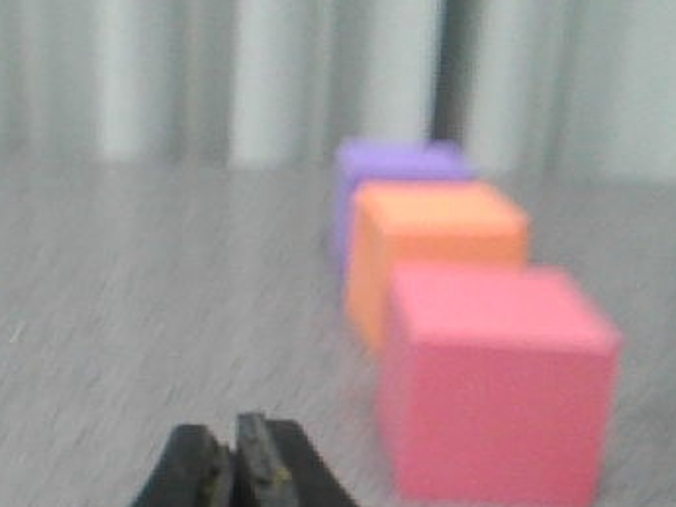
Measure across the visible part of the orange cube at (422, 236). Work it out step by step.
Real size ≈ 7.8 cm
Endpoints: (346, 281), (498, 192)
Apparent size = sqrt((498 - 346)^2 + (281 - 192)^2) = 176 px
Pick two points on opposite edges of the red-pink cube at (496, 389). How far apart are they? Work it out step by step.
Real size ≈ 8.0 cm
Endpoints: (488, 501), (506, 269)
Apparent size = sqrt((506 - 488)^2 + (501 - 269)^2) = 233 px
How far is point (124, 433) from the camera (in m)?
0.338
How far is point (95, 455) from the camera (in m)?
0.324
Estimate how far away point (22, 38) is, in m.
0.707
